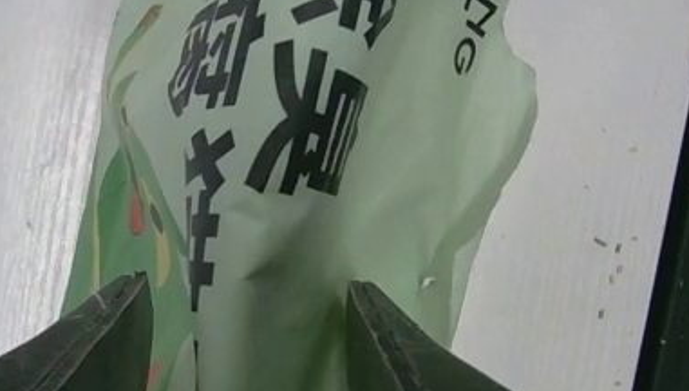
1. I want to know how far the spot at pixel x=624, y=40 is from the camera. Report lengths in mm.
Around 327 mm
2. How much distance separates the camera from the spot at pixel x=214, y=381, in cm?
Around 12.7 cm
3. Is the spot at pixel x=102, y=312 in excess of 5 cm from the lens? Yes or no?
Yes
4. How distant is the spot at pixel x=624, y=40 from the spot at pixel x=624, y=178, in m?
Around 0.055 m
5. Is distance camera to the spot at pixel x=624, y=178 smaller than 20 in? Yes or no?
Yes
